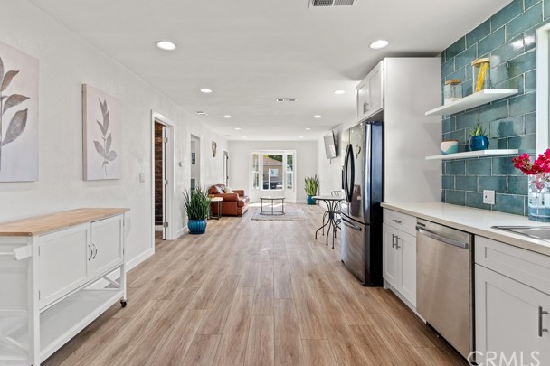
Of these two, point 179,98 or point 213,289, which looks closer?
point 213,289

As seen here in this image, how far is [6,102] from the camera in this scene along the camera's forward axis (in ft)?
6.07

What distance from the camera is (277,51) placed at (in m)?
2.93

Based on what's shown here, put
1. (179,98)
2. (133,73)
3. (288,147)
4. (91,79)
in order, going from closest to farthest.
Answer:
(91,79), (133,73), (179,98), (288,147)

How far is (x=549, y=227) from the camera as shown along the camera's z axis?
5.37 feet

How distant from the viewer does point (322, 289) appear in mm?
2957

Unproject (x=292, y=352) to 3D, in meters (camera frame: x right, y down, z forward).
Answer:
(0.12, 1.11, 1.93)

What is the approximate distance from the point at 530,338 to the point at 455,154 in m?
1.41

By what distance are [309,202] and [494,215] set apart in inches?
338

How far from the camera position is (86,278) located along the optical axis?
2026 millimetres

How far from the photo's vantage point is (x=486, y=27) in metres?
2.38

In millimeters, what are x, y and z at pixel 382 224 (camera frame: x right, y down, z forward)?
(1102, 427, 3007)

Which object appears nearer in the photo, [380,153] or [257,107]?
[380,153]

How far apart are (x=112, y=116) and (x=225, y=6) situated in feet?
5.79

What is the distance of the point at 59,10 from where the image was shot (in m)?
2.19

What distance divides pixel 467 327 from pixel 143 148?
387cm

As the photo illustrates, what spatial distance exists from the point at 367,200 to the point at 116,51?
2.97 metres

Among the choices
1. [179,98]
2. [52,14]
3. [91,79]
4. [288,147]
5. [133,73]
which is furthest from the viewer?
[288,147]

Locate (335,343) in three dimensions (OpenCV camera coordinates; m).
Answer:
(0.41, 1.11, 2.02)

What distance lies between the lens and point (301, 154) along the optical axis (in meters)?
11.4

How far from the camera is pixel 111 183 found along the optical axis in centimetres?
316

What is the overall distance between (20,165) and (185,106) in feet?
11.9
